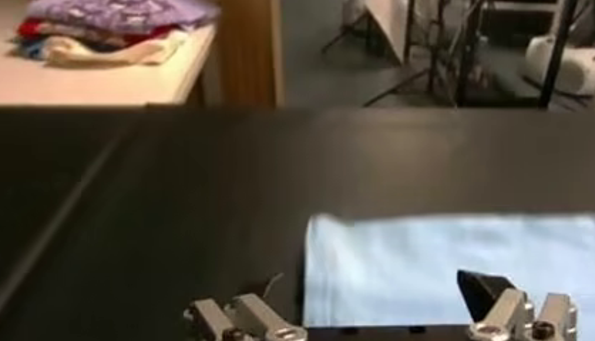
The camera is separated from the spot at (114, 155) by 0.512m.
The z-distance from the camera to the spot at (396, 154) is 0.512m.
Of the pair the spot at (50, 192) and the spot at (577, 83), the one farther out is the spot at (577, 83).
Measured from the camera, the spot at (44, 176) is 0.478m away.
The photo places the spot at (350, 17) at a depth of 3.712m.
The camera sees the spot at (350, 270) at a depth of 0.355m.
The distance separating the spot at (350, 17) and the spot at (577, 83) is roughly 1.814m.
A string stretched from the spot at (50, 192) to the spot at (350, 270) would measure 0.287m.
